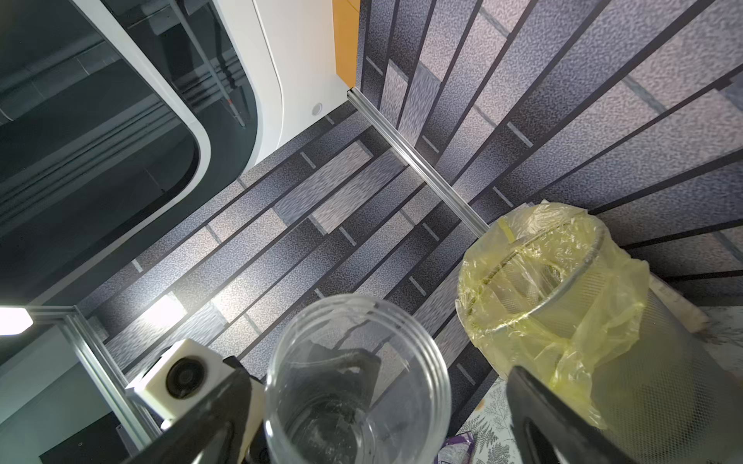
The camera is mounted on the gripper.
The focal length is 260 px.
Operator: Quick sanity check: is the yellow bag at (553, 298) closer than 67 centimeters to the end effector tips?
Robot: Yes
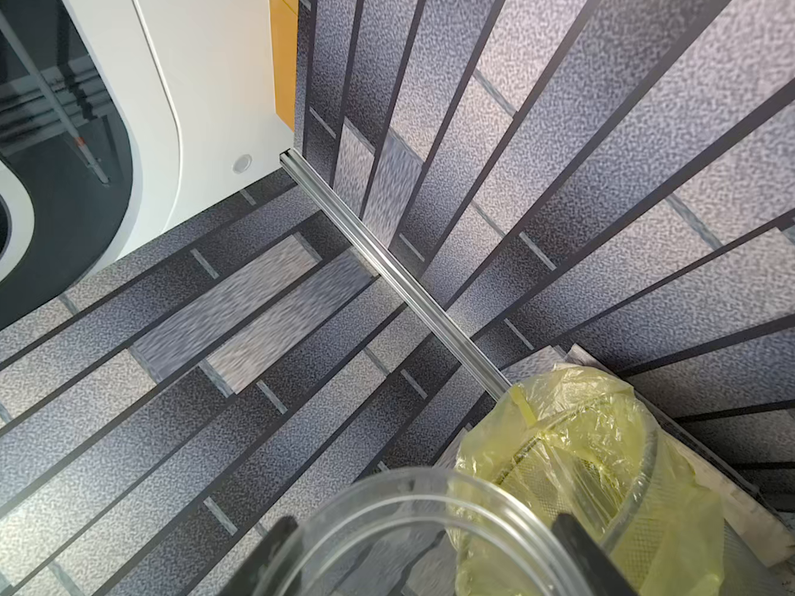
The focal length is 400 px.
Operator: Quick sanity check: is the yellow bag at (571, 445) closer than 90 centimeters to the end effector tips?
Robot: Yes
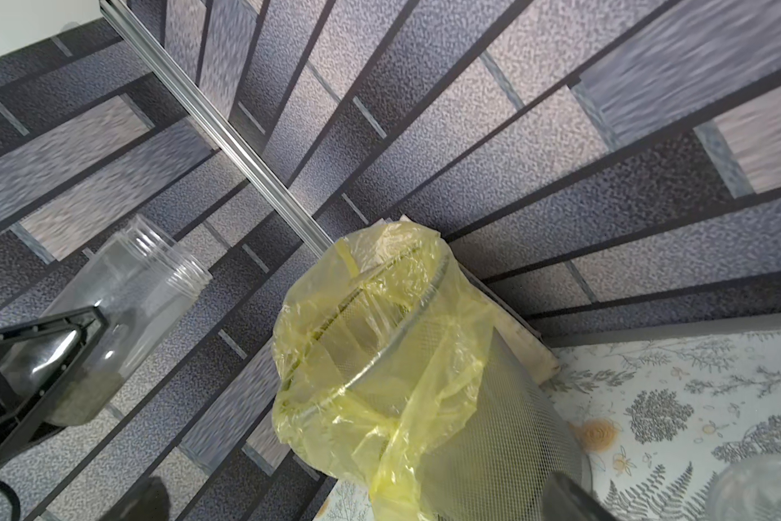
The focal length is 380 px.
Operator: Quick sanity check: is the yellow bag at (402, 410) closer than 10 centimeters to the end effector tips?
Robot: No
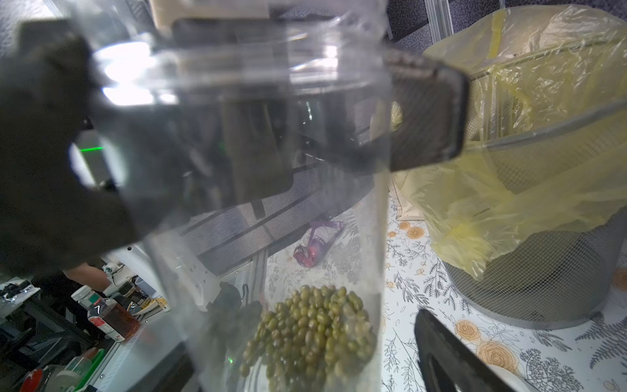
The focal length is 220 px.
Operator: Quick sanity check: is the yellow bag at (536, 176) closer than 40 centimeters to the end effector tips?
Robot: Yes
